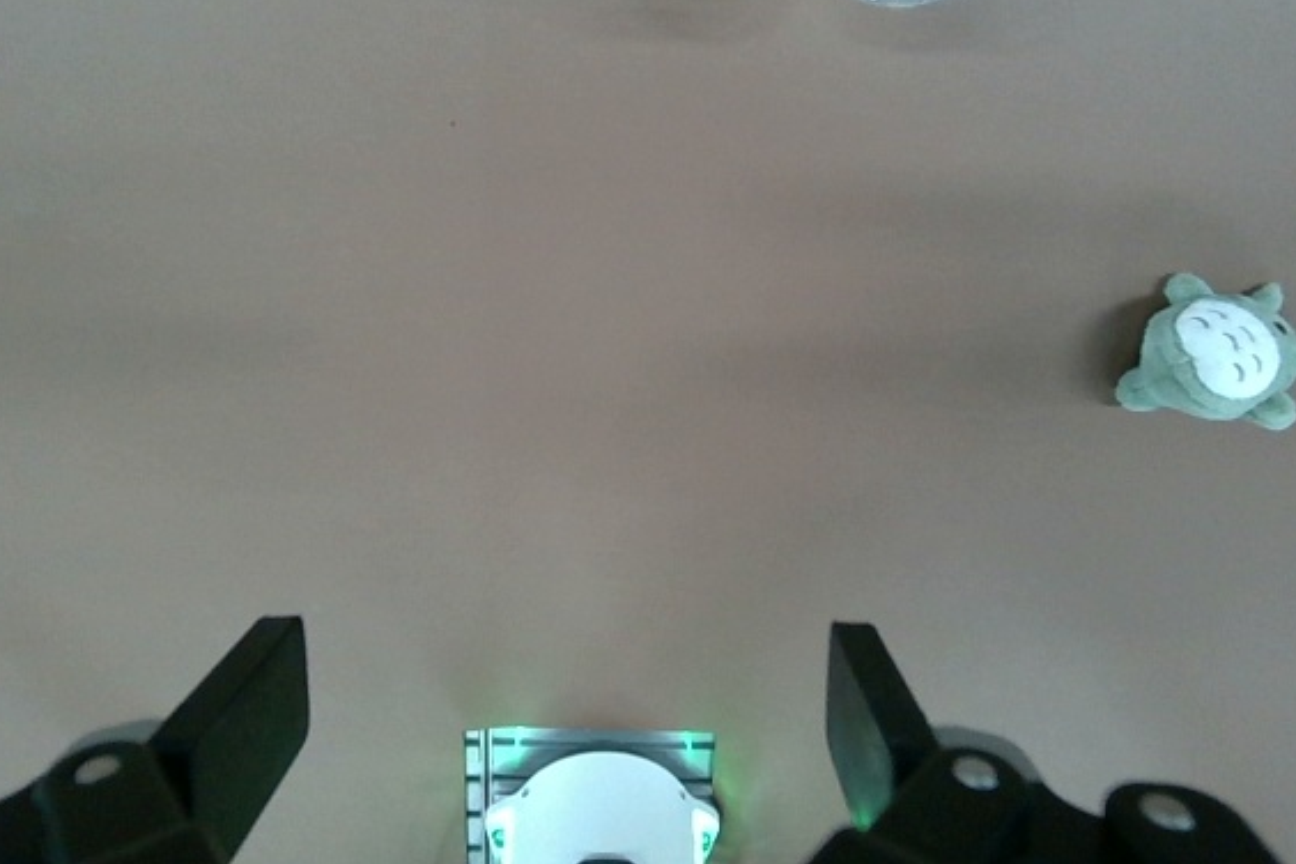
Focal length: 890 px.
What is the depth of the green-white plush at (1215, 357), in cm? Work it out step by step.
Real span ≈ 7.5 cm
Edges: (1207, 417), (1224, 294)
Apparent span = √((1224 − 1207)² + (417 − 294)²) = 124 px
Distance = focal length × real span / apparent span = 890 × 7.5 / 124 = 53.8 cm
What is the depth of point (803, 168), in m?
0.54
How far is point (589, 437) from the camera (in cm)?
59.7
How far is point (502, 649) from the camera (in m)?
0.66
